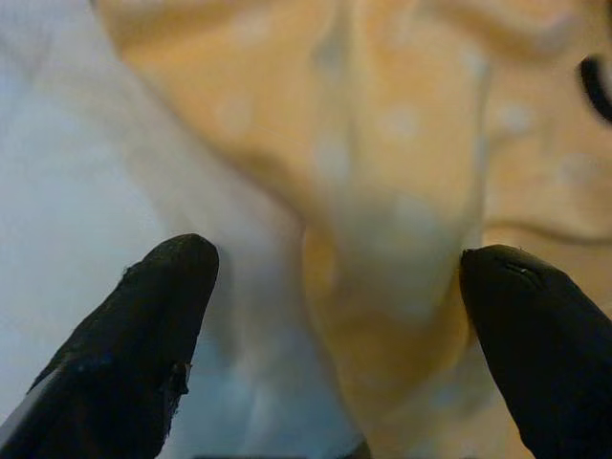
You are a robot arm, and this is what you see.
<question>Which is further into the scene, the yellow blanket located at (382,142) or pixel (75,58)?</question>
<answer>pixel (75,58)</answer>
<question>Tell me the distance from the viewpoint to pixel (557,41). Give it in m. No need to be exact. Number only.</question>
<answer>0.13</answer>
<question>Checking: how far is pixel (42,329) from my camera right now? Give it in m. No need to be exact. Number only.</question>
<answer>0.10</answer>
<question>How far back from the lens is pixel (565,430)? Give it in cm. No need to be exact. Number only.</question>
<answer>6</answer>
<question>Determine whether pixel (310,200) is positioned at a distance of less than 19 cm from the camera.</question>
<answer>Yes.</answer>
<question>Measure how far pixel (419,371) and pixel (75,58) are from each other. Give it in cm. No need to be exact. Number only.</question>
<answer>14</answer>
